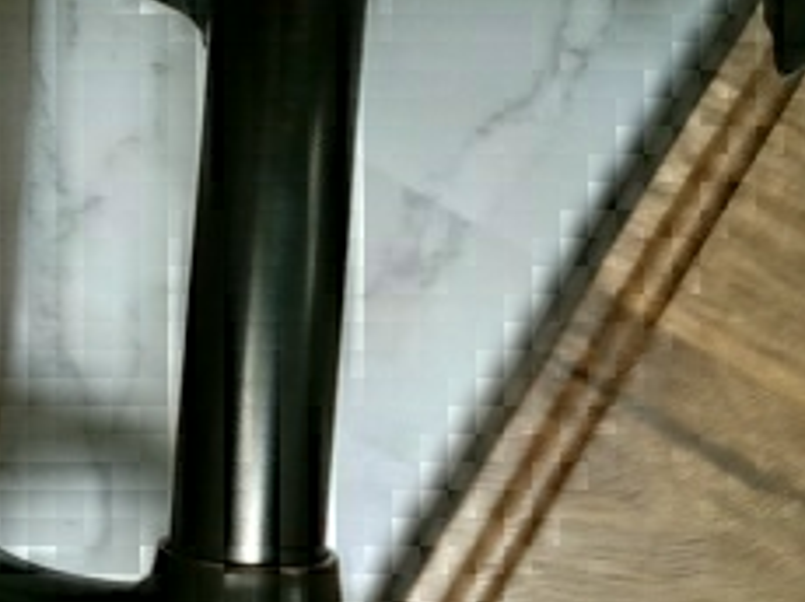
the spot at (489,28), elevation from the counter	0 mm
